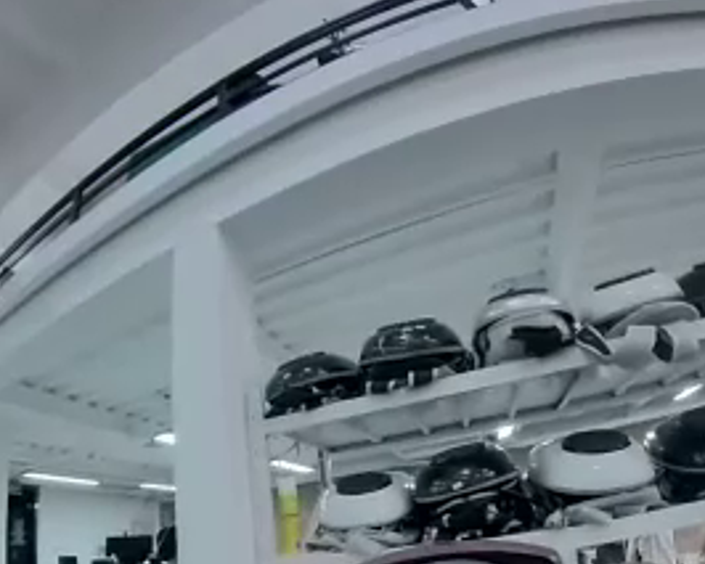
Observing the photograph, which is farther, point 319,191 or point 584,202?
point 584,202

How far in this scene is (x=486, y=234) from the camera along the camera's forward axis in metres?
2.34

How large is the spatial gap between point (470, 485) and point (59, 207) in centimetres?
317.8

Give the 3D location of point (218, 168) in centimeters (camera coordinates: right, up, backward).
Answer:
(-52.7, 49.2, -167.1)

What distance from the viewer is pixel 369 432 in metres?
1.46

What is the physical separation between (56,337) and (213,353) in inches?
52.34

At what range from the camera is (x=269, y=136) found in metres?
1.62

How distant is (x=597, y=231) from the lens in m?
2.41

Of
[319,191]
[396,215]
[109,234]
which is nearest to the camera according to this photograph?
[319,191]

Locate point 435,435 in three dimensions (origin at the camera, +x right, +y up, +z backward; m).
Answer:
(0.354, -0.591, -1.549)

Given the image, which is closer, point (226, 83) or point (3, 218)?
point (226, 83)

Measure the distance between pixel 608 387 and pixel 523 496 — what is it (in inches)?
26.84

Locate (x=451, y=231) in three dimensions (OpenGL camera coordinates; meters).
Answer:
(0.526, 0.276, -2.277)

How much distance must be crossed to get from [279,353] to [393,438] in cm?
162.3

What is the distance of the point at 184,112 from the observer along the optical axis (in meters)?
2.48

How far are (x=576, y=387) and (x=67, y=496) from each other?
6.47m

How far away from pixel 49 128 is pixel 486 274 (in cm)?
423.5

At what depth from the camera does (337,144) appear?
4.935 feet

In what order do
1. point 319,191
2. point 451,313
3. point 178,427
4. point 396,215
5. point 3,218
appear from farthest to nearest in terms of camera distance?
point 3,218 > point 451,313 > point 396,215 > point 319,191 > point 178,427

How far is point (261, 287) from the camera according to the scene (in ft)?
7.81

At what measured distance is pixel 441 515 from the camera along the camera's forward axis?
35.76 inches

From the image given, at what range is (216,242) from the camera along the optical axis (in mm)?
1490

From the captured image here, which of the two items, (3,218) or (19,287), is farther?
(3,218)
